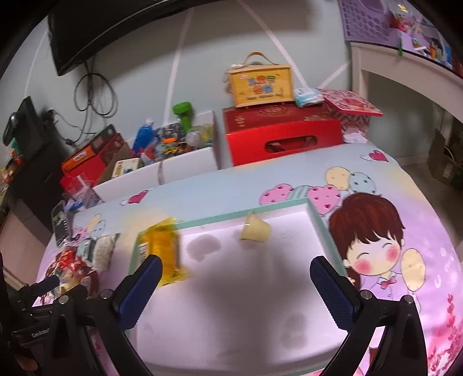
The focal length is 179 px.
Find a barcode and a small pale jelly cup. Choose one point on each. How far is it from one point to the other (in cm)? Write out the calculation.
Barcode: at (143, 251), depth ≈ 22.7 cm
Small pale jelly cup: at (256, 230), depth ≈ 24.0 cm
Difference in the image plane ≈ 16.4 cm
Depth difference = 24.0 - 22.7 = 1.3 cm
Straight-line distance = √(difference in the image plane² + depth difference²) = √(16.4² + 1.3²) = 16.5 cm
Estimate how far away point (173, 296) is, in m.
0.222
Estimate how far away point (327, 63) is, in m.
0.474
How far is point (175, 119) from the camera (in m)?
0.632
